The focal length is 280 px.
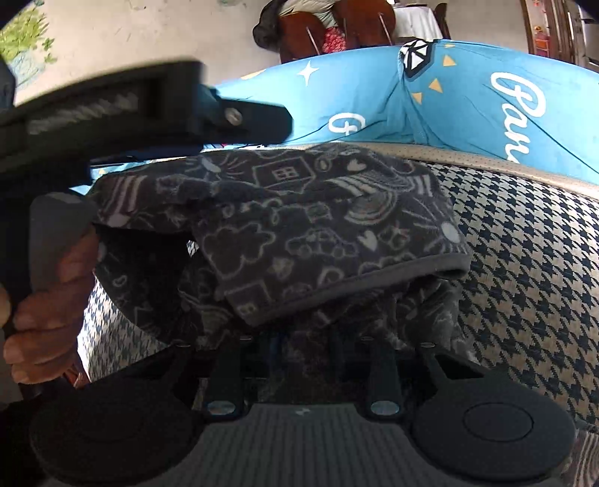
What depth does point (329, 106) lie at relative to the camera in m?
0.444

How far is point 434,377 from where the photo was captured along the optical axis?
0.065 meters

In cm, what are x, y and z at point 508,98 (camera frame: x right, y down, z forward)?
(28.2, -22.1, 25.4)

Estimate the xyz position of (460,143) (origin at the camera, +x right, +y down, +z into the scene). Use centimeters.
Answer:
(23.3, -17.1, 33.5)

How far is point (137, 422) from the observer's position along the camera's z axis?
45 millimetres

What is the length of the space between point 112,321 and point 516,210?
0.542 metres

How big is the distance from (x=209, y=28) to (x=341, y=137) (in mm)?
1387

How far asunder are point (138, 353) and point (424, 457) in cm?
32.6

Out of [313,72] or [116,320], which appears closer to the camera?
[116,320]

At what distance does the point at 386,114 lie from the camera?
38.6 centimetres

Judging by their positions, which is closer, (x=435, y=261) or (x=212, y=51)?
(x=435, y=261)

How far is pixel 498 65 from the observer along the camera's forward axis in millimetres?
240

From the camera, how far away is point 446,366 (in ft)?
0.246

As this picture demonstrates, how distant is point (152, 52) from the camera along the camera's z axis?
2.990 ft

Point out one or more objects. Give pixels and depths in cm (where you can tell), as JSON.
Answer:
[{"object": "garment", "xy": [300, 225]}, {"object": "houndstooth sofa seat", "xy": [524, 262], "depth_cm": 20.2}]

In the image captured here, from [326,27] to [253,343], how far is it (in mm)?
1843

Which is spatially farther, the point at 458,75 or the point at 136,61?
the point at 136,61

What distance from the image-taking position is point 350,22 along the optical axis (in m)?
1.125
